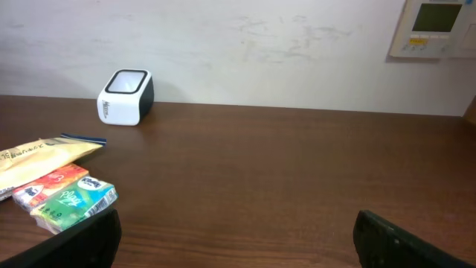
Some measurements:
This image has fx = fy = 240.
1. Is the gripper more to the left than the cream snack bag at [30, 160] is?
no
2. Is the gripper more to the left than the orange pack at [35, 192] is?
no
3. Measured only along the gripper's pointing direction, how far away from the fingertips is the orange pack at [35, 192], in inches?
6.5
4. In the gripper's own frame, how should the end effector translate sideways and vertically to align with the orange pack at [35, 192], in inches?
9.8 left, 4.7 down
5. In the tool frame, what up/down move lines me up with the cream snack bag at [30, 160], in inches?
3.9 down
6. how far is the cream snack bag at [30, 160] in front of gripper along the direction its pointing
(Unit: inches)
8.3
